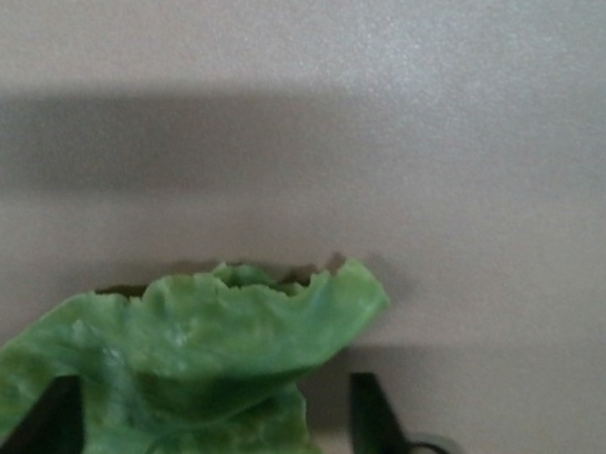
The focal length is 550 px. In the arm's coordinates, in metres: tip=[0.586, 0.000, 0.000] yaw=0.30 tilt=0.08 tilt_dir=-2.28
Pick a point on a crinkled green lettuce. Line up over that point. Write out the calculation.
Crinkled green lettuce: pixel (190, 366)
Where the gripper would land: (216, 390)
Gap right in the picture: about -0.004 m
Gap up in the picture: about 0.017 m
Picture right, in the arm's axes = (cos(yaw), sin(yaw)) = (cos(0.30), sin(0.30)) = (0.955, 0.296)
Picture up, in the arm's axes = (-sin(yaw), cos(yaw)) = (-0.296, 0.955)
Move = gap right * picture right + gap up * picture up = -0.004 * (0.955, 0.296) + 0.017 * (-0.296, 0.955) = (-0.009, 0.015) m
Target = tip + move = (0.586, 0.000) + (-0.009, 0.015) = (0.577, 0.015) m
Length of the move = sqrt((-0.009)^2 + 0.015^2) = 0.017 m
Lined up already (within 0.02 m)? 0.017 < 0.02, so yes
